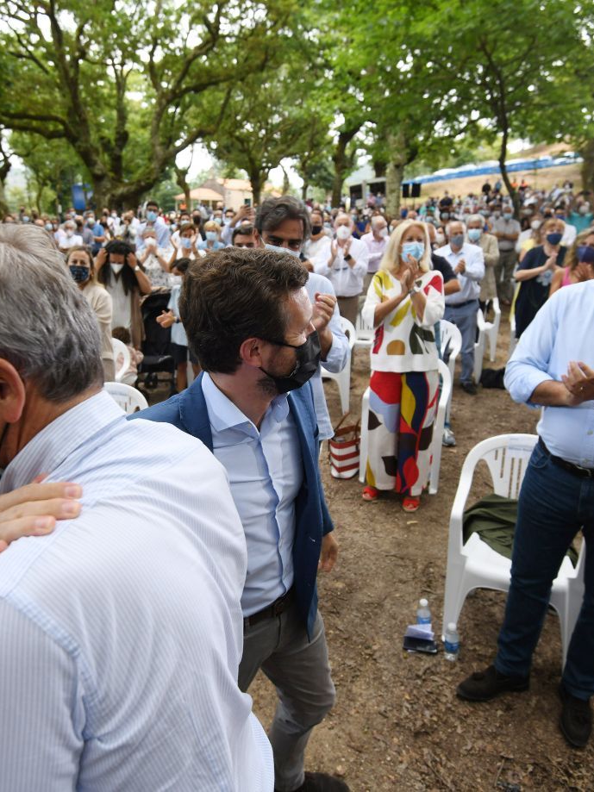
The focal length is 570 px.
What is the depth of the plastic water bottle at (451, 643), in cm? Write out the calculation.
Opposite edges: (450, 622), (450, 660)
Actual size ≈ 20.7 cm
Apparent size = 660 − 622 = 38 px
Distance from the camera = focal length × actual size / apparent size = 570 × 20.7 / 38 = 310.5 cm
